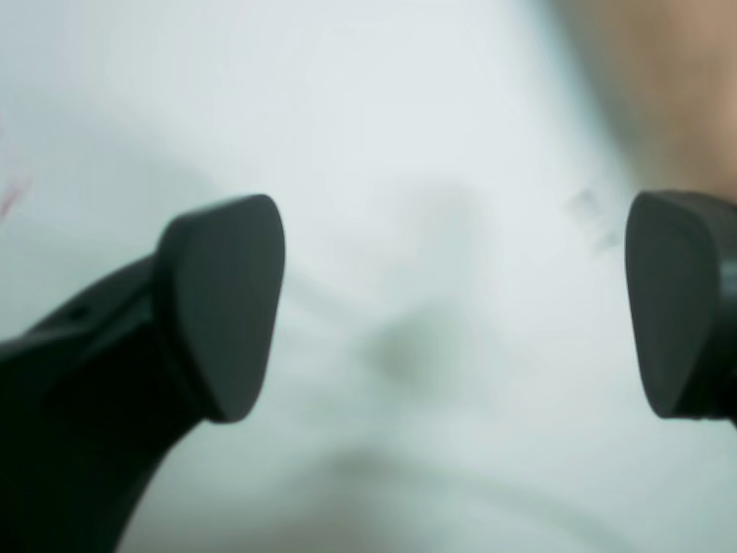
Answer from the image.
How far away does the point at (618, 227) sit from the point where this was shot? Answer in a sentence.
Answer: The distance between the lens and the point at (618, 227) is 0.173 meters.
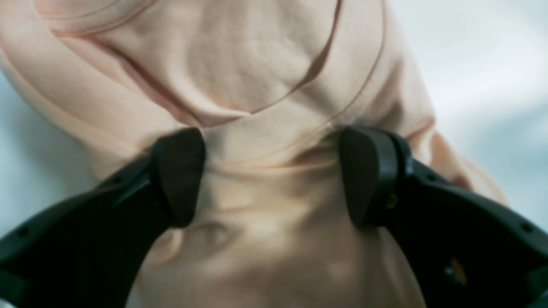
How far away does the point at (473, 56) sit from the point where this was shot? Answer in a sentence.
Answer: The distance between the lens and the point at (473, 56) is 0.121 meters.
